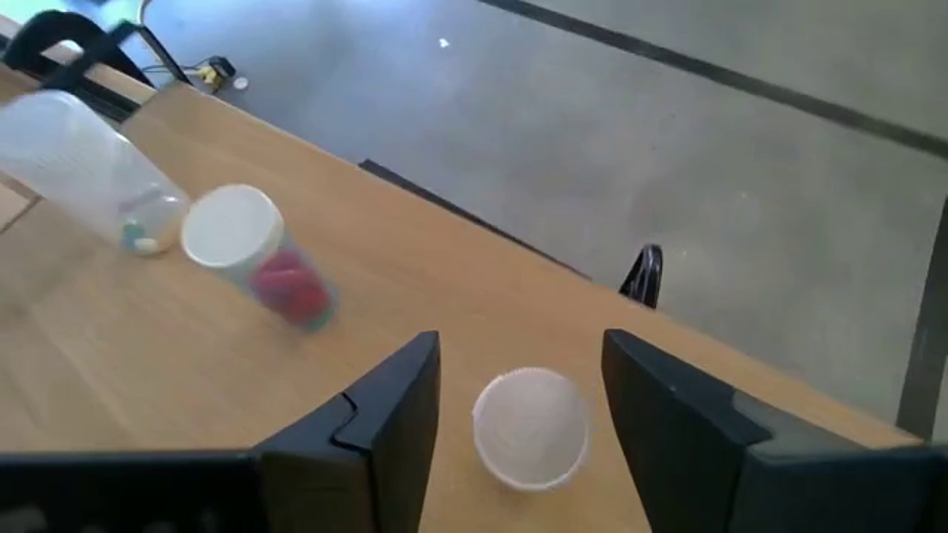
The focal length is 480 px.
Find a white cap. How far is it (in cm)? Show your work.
Position in the image: (531, 424)
Opposite edges: (530, 369), (530, 490)
Size in pixels = 490 - 369 = 121 px
Physical size: about 2.6 cm
Distance = focal length * physical size / size in pixels = 480 * 2.6 / 121 = 10.3 cm
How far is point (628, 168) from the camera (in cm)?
141.3
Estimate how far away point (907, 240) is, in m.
1.271
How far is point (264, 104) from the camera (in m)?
1.587
